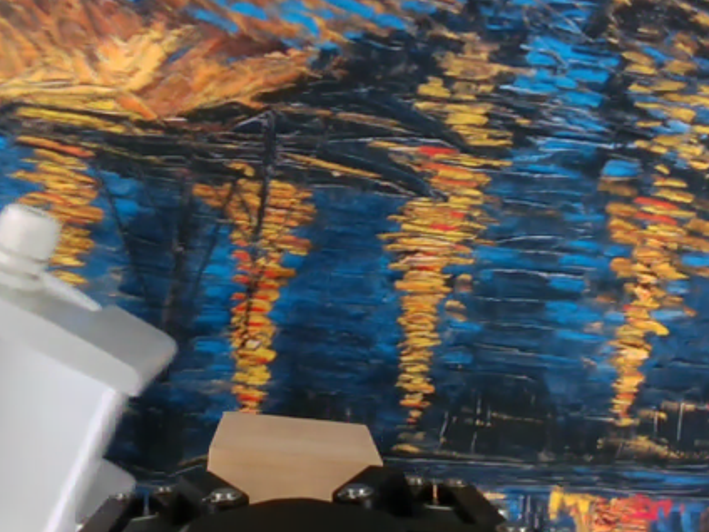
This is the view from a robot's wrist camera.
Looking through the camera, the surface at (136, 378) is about 12.8 inches away.
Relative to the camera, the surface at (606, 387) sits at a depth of 20.8 inches.
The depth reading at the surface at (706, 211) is 20.4 inches.
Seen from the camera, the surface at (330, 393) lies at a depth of 20.5 inches.
